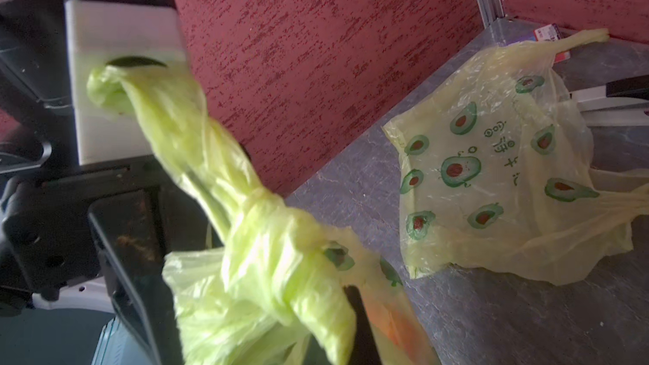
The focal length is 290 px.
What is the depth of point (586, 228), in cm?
32.8
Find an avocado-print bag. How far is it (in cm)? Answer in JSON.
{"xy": [508, 203], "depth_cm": 41.2}
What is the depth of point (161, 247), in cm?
11.9
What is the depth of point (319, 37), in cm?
62.8
